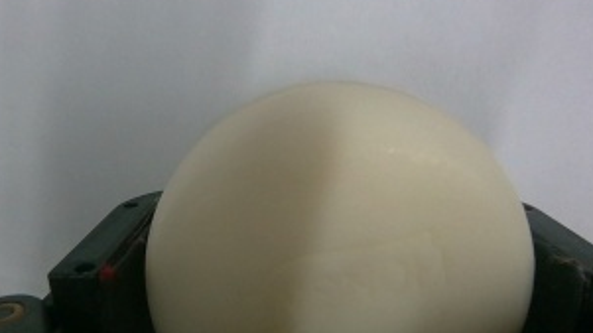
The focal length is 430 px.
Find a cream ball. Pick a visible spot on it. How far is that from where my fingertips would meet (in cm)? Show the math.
Where the fingertips would meet: pixel (318, 235), depth ≈ 11.4 cm
Cream ball: pixel (341, 259), depth ≈ 6.9 cm
Forward = object depth − fingertip depth = 6.9 − 11.4 = -4.5 cm
Right of the fingertips ≈ 0.0 cm
Down from the fingertips ≈ 0.1 cm
Total distance = √(forward² + right² + down²) = √((-4.5)² + 0.0² + 0.1²) = 4.5 cm
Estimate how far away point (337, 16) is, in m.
0.102
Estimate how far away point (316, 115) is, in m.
0.069
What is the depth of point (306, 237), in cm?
6.9
